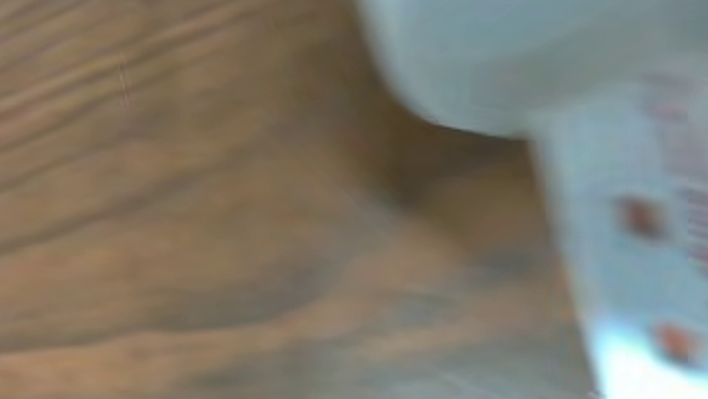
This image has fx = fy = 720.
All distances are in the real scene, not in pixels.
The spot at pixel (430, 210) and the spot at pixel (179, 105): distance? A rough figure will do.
3 inches

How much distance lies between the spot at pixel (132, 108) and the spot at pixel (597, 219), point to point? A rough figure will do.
5 inches

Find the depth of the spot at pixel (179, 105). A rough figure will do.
7 inches

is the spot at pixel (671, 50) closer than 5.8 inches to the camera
yes

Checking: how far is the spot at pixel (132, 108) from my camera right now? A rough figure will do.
7 inches

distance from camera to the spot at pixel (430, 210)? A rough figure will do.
6 inches

